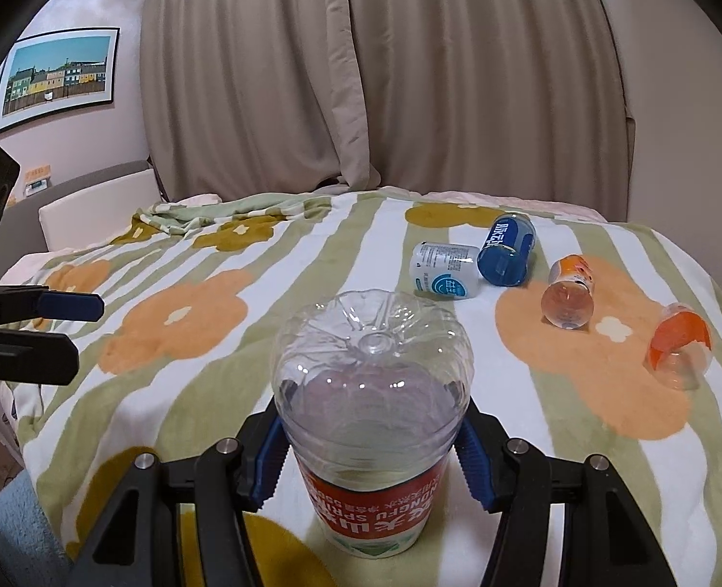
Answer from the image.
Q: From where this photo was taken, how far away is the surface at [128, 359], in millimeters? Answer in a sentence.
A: From the viewpoint of this photo, the surface at [128, 359] is 248 millimeters away.
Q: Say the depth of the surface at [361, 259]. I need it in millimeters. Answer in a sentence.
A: The distance from the camera to the surface at [361, 259] is 381 millimeters.
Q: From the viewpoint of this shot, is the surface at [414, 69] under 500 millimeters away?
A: No
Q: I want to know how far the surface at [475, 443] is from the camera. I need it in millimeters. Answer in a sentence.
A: The depth of the surface at [475, 443] is 73 millimeters.
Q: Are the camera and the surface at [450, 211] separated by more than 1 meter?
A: No
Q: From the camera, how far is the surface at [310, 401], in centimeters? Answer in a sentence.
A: From where the picture was taken, the surface at [310, 401] is about 7.3 centimeters away.
